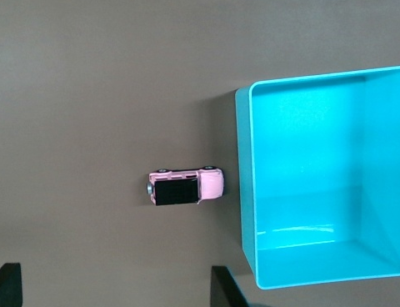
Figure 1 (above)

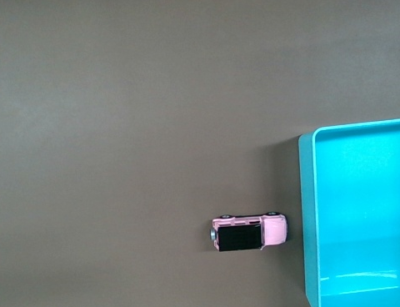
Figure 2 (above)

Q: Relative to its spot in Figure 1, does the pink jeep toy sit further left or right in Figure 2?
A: right
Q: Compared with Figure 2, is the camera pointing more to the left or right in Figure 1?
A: right
